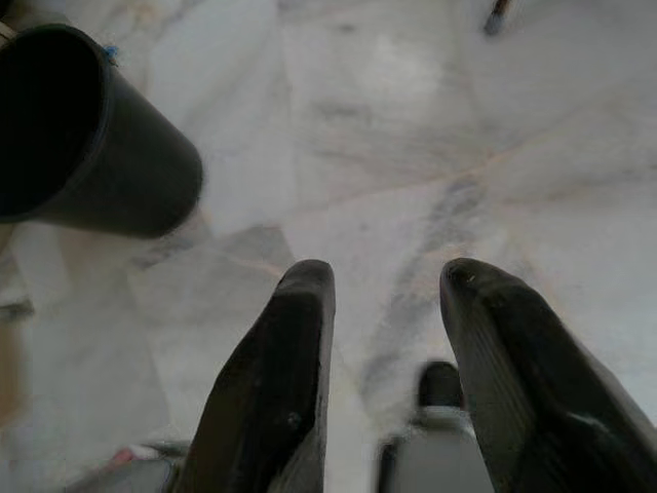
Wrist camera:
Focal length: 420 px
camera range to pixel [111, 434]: 78.2 cm
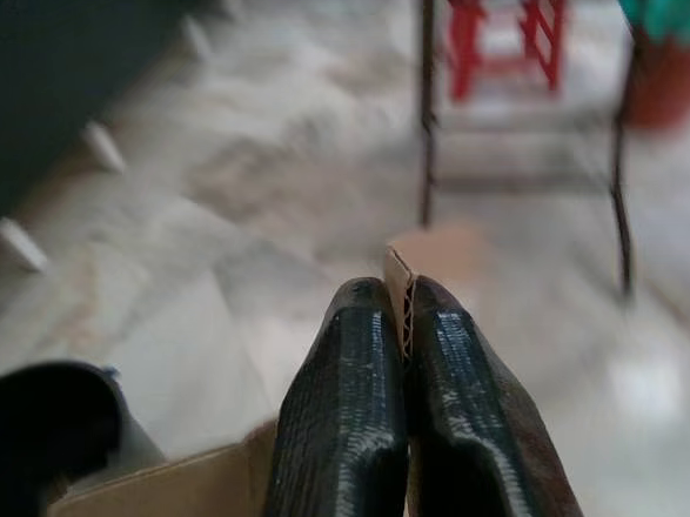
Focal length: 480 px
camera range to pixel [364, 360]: 6.2 cm
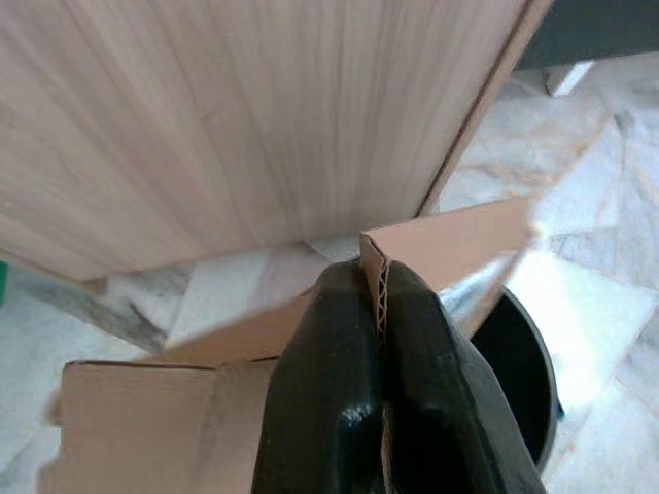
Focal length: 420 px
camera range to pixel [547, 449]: 39.9 cm
